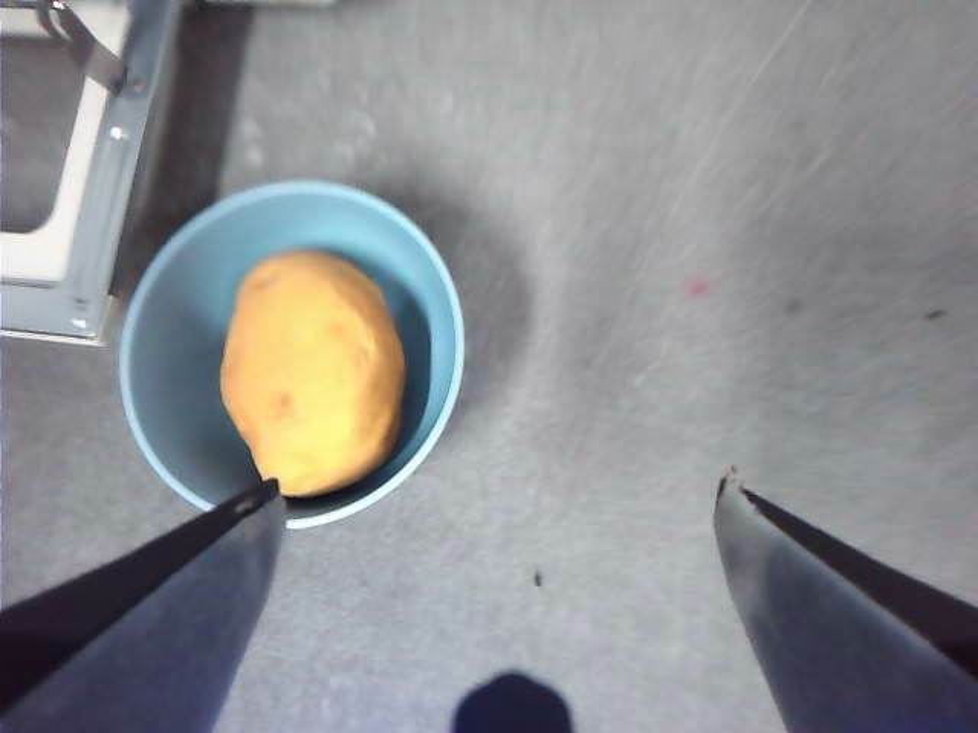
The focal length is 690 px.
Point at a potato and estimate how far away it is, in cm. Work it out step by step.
Position in the image: (314, 371)
Edges: (271, 256), (352, 483)
Apparent span = √((352 − 271)² + (483 − 256)²) = 241 px
Real span ≈ 8.9 cm
Depth = focal length × real span ÷ apparent span = 690 × 8.9 ÷ 241 = 25.5 cm
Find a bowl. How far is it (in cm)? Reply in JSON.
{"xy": [171, 356], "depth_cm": 26.1}
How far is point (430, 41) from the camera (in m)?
0.316
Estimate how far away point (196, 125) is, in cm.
32.1
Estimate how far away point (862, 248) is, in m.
0.279
